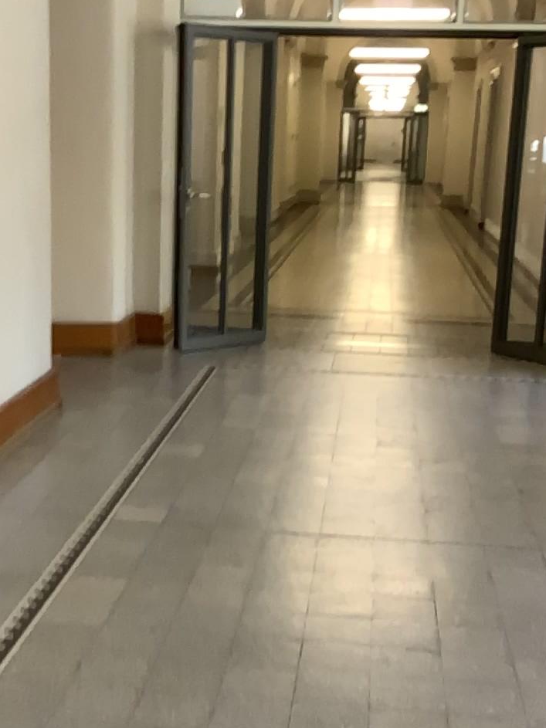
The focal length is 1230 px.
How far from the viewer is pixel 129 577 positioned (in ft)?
13.3

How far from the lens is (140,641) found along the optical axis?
3547 mm

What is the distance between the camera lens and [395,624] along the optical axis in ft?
12.3

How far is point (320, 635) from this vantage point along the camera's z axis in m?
3.65

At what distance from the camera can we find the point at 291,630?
12.1ft

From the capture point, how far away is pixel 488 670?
3.45 metres

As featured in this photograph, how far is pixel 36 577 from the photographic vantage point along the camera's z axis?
13.1 ft
